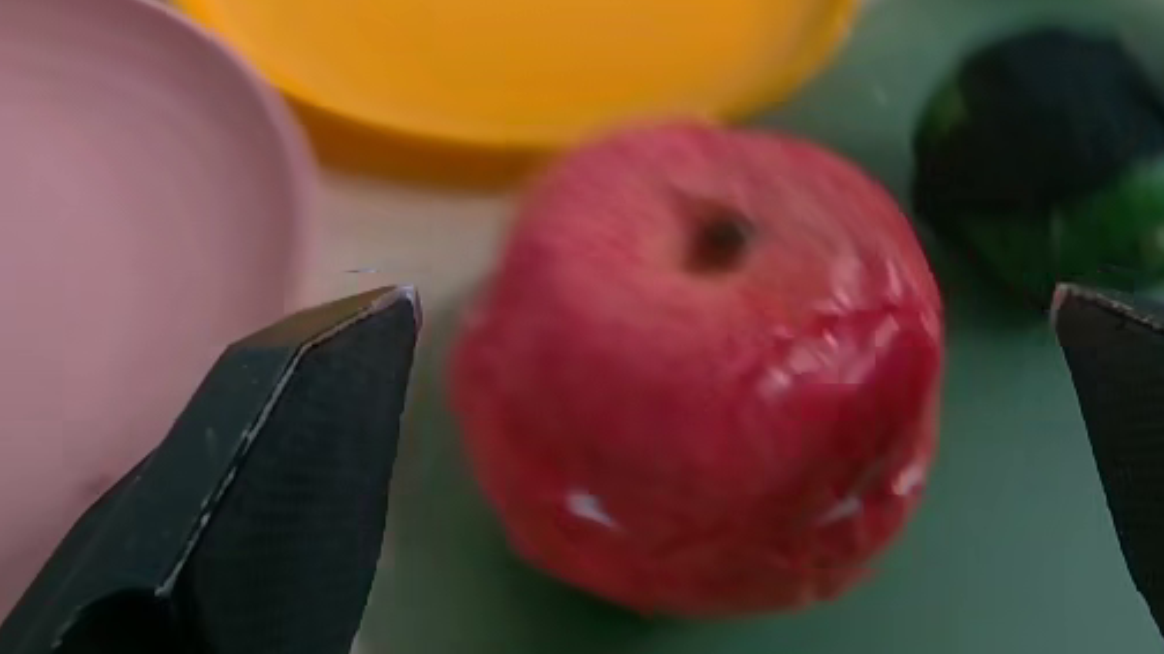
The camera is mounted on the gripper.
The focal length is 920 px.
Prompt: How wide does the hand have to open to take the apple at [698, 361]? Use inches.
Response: My estimate is 2.6 inches.

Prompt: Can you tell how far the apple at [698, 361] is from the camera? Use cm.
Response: Estimated at 11.1 centimeters.

